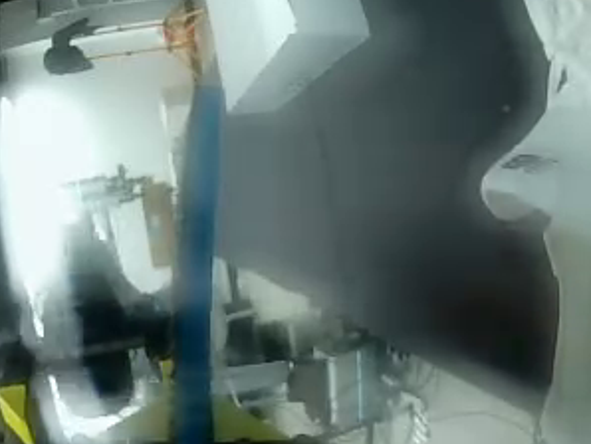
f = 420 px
What depth would a depth sensor at the camera report for the spot at pixel (484, 14)? No need to be exact.
=> 1 ft.
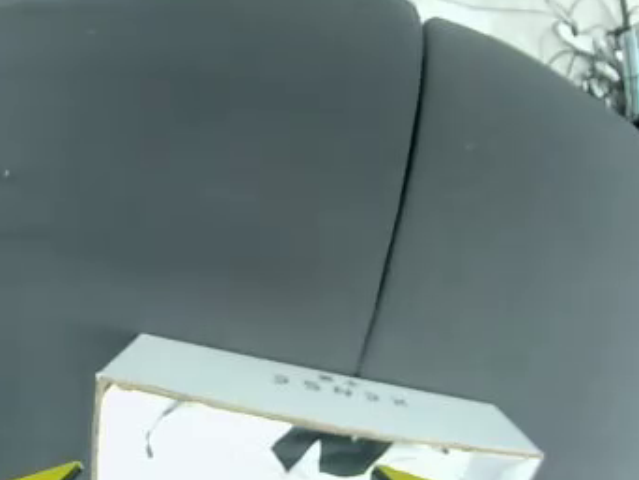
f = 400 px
What depth would a depth sensor at the camera report for the spot at pixel (198, 221)? No need to be exact.
=> 1 ft.
